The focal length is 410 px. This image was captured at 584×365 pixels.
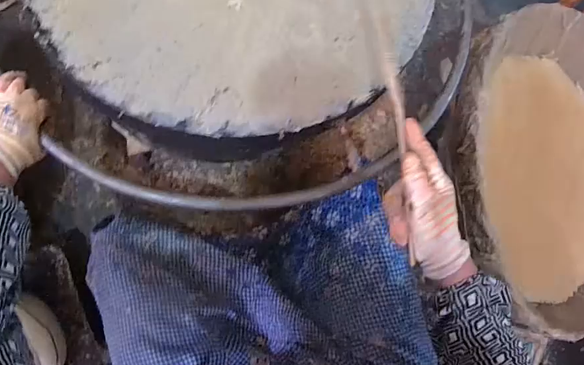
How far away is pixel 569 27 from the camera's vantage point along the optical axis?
2.514 ft

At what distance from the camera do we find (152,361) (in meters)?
0.464

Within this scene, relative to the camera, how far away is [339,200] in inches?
23.48

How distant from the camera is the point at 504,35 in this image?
0.677 m

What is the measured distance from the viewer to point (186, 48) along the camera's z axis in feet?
1.484

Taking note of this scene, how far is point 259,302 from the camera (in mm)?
565

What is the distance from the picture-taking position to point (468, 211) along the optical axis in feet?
2.191

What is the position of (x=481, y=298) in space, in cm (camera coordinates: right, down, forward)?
(19.7, 13.0, 38.8)

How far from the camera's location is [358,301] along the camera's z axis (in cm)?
51.3

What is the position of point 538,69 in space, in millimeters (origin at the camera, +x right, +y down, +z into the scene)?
(606, -250, 835)

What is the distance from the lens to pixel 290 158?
985 mm

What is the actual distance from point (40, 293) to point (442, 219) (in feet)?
2.452

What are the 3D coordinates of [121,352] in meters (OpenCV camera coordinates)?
(-0.221, 0.234, 0.474)
